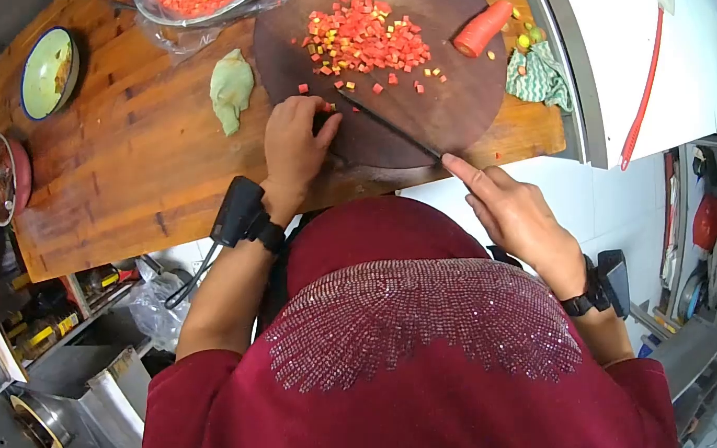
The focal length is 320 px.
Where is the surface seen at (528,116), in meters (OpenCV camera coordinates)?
(0.265, -0.161, 0.426)

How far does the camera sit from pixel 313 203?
44.5 centimetres

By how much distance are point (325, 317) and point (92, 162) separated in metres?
0.561

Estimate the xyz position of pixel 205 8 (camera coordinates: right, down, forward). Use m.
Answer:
(-0.190, -0.284, 0.315)

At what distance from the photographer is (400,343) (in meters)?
0.165

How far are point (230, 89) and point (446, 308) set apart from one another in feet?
1.236

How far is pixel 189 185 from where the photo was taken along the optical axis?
0.446 metres

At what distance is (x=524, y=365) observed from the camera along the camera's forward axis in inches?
6.01

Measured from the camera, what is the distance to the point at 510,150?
1.453ft

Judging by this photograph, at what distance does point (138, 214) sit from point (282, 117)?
0.329m

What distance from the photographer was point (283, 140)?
344 millimetres

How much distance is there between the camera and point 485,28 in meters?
0.334

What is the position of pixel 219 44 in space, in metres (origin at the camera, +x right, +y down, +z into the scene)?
(-0.196, -0.265, 0.386)

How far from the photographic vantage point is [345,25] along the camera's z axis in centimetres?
35.0

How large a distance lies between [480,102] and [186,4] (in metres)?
0.420

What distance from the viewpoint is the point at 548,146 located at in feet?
1.462
